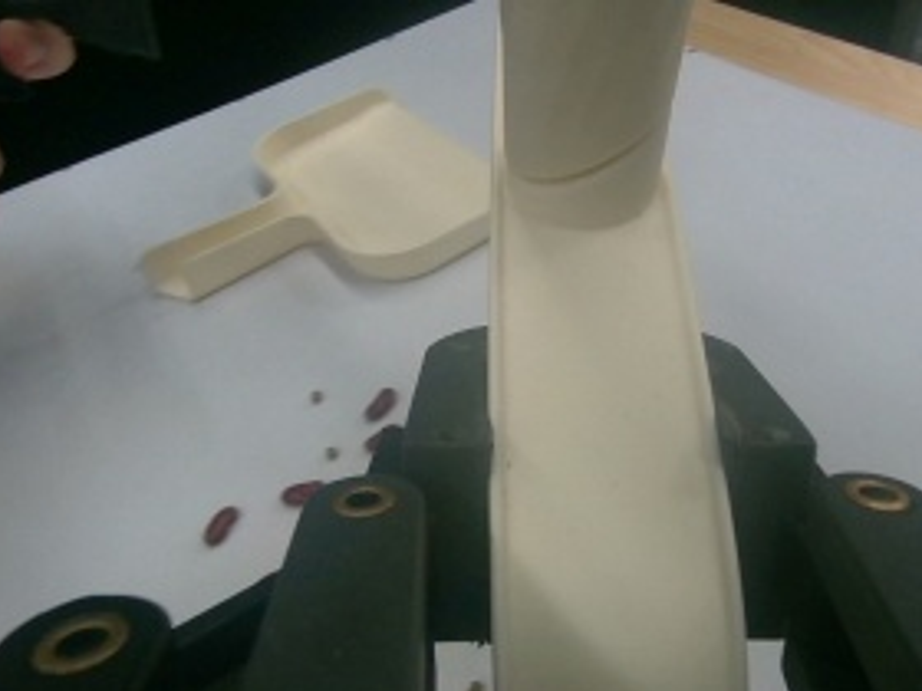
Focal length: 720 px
Q: The handle at (195, 264) — real length?
A: 8.1 centimetres
Q: If I'm looking through this camera, how far away is the handle at (195, 264)?
A: 34.8 centimetres
